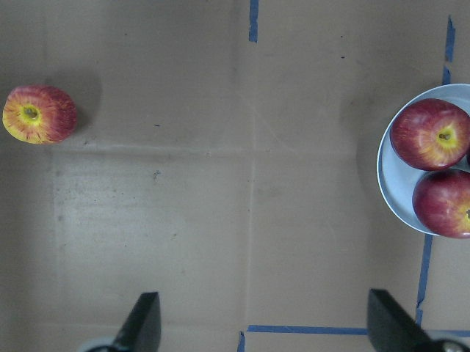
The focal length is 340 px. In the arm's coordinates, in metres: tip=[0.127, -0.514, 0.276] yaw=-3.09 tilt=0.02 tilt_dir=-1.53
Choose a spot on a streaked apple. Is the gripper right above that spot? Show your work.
Streaked apple: pixel (40, 113)
Where the gripper would land: (247, 204)
Error right in the picture ≈ -0.221 m
Error up in the picture ≈ 0.115 m
Picture right, in the arm's axes = (cos(yaw), sin(yaw)) = (cos(-3.09), sin(-3.09)) = (-0.999, -0.052)
Picture up, in the arm's axes = (-sin(yaw), cos(yaw)) = (0.052, -0.999)
Move = error right * picture right + error up * picture up = -0.221 * (-0.999, -0.052) + 0.115 * (0.052, -0.999) = (0.227, -0.103) m
New position = tip + move = (0.127, -0.514) + (0.227, -0.103) = (0.354, -0.617) m
Distance to move = sqrt(0.227^2 + (-0.103)^2) = 0.249 m
Lined up (within 0.02 m)? 0.249 >= 0.02, so no
